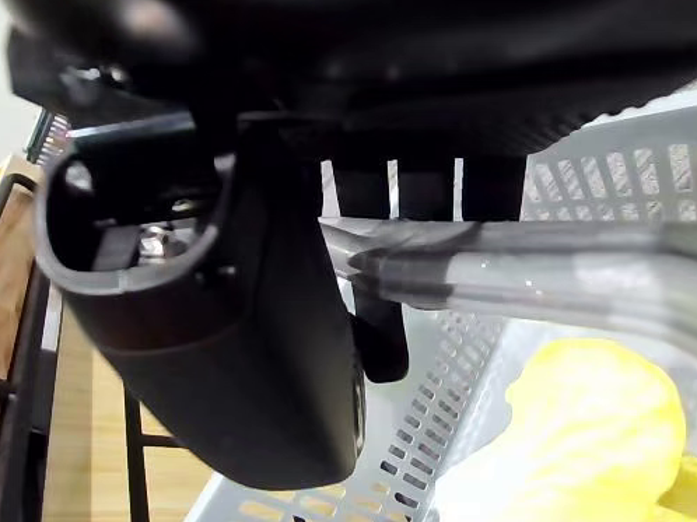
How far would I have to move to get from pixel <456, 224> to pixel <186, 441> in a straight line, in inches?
approximately 2.4 in

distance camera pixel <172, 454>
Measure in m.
approximately 0.487 m

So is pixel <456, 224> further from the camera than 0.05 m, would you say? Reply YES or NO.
YES

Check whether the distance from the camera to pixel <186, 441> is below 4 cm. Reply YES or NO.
NO

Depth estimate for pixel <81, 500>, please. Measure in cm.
approximately 38.2 cm

